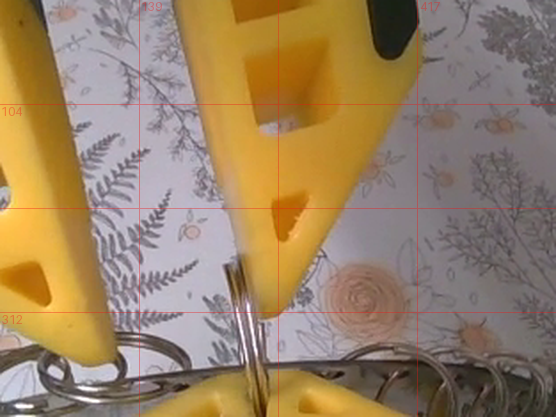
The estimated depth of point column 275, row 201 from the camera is 8.6 cm.
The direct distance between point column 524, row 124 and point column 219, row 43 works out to 36.6 cm.
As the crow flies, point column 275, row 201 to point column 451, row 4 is 41.6 cm.
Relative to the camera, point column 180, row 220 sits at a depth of 35.3 cm.
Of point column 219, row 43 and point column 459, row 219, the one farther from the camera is point column 459, row 219.
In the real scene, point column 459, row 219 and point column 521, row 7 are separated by 18.4 cm, point to point.
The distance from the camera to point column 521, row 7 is 46.5 cm.
